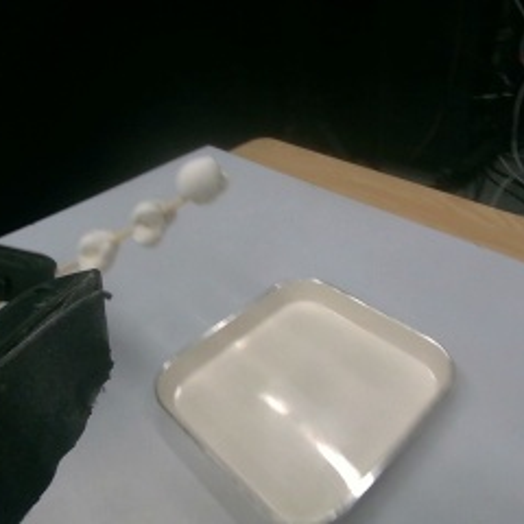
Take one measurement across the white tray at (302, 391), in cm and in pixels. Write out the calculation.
Actual size ≈ 14.5 cm
Edges: (225, 468), (381, 312)
Apparent size = √((381 - 225)² + (468 - 312)²) = 221 px
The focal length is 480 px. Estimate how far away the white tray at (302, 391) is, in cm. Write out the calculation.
Distance from the camera = focal length · actual size / apparent size = 480 · 14.5 / 221 = 31.5 cm
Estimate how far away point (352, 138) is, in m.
1.632
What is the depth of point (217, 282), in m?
0.412
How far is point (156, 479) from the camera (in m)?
0.271
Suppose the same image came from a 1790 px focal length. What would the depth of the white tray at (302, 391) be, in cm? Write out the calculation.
Distance from the camera = focal length · actual size / apparent size = 1790 · 14.5 / 221 = 117.4 cm
